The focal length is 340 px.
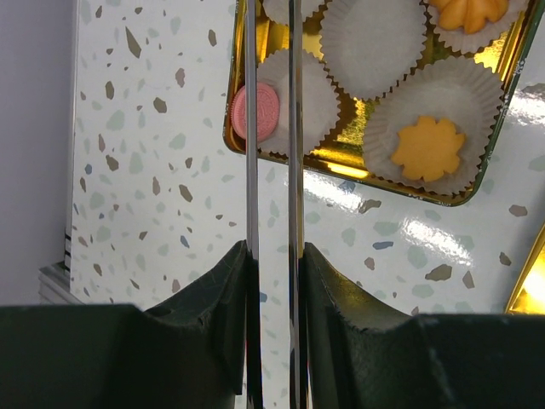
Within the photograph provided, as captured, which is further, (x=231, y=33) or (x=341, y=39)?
(x=231, y=33)

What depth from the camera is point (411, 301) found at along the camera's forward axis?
0.268 meters

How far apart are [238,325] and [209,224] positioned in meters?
0.257

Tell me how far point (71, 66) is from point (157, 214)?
0.222 metres

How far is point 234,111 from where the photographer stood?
0.796 ft

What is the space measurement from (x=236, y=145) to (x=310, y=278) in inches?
6.41

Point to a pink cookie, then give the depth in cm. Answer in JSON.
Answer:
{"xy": [264, 113], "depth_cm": 26.7}

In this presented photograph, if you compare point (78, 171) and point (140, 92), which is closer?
point (140, 92)

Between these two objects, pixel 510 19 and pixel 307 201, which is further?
pixel 307 201

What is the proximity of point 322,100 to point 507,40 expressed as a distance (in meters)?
0.109

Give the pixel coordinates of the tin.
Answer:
(341, 162)

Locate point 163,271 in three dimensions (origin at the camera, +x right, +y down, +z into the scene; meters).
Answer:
(-0.137, 0.073, 0.397)

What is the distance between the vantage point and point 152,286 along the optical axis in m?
0.414

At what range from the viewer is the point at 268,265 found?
0.324 m

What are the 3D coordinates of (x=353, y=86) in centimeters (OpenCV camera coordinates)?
(5.0, -8.2, 22.2)

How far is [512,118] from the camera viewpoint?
20.9 cm

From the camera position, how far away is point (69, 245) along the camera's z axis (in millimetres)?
512

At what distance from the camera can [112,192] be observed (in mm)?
404

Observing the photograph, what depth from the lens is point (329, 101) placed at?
229mm
